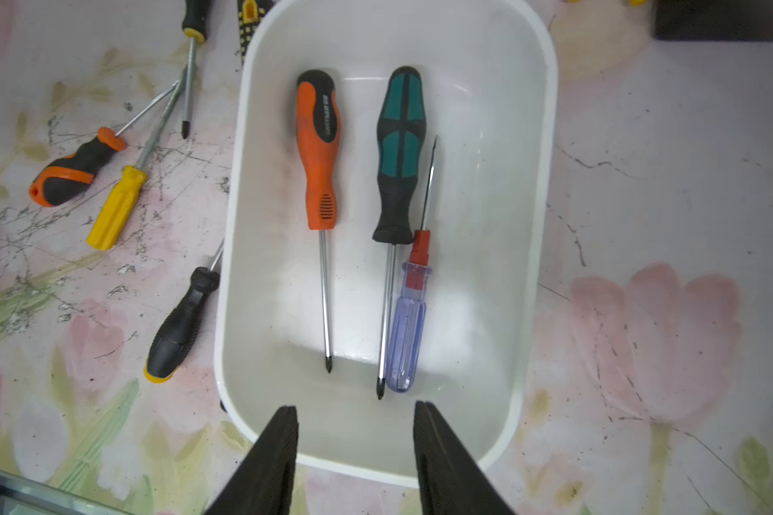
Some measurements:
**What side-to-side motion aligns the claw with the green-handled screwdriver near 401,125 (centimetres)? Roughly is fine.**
Just about 3 cm to the right.

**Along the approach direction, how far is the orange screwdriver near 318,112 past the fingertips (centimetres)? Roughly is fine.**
Something like 15 cm.

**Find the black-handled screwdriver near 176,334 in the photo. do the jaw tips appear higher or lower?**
In the photo, the jaw tips appear lower than the black-handled screwdriver near 176,334.

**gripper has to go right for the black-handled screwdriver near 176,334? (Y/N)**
N

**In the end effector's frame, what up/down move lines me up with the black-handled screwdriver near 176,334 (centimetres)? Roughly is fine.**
You'd move 6 cm down.

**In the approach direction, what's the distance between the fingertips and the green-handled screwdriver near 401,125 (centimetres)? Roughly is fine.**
It's 13 cm.

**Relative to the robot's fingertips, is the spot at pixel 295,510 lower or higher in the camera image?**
In the camera image, the spot at pixel 295,510 appears lower than the robot's fingertips.

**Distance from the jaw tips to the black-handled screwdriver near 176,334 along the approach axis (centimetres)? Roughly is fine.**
10 cm forward.

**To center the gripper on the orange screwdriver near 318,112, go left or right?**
Left!

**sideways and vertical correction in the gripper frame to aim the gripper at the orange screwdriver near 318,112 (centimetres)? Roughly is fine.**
Move the gripper 2 cm to the left and 8 cm up.

